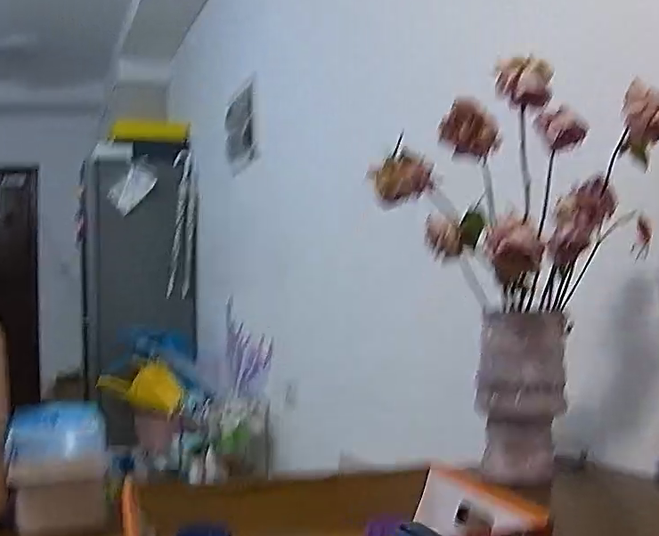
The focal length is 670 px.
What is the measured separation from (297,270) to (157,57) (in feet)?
7.635

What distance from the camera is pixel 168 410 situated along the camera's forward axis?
266.2 cm

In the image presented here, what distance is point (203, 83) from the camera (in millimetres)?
3255

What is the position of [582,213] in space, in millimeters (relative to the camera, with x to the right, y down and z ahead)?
(326, -77, 808)

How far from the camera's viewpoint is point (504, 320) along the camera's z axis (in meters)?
0.895

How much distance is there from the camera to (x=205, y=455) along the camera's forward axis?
231.3 cm

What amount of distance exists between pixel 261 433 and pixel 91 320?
1272 mm

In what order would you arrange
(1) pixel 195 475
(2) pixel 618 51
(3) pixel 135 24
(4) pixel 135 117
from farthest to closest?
(4) pixel 135 117, (3) pixel 135 24, (1) pixel 195 475, (2) pixel 618 51

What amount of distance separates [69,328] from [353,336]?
3.440 m

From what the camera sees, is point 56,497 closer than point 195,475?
Yes

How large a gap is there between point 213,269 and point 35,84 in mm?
2466

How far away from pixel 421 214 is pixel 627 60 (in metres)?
0.682

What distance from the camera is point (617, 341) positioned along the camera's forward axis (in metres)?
0.995

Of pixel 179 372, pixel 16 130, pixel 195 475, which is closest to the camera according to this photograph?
pixel 195 475

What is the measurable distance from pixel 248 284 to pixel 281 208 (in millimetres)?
431

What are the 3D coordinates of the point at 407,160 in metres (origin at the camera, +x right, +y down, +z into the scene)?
(0.090, -0.121, 0.746)

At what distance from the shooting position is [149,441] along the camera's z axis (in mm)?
2860

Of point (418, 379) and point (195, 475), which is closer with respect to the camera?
point (418, 379)

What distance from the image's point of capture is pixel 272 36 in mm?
2365

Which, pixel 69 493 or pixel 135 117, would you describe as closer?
pixel 69 493

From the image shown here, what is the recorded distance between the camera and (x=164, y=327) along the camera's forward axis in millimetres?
3264

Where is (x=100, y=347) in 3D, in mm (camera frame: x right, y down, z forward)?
(-1123, 384, 3120)

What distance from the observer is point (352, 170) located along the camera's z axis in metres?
1.858
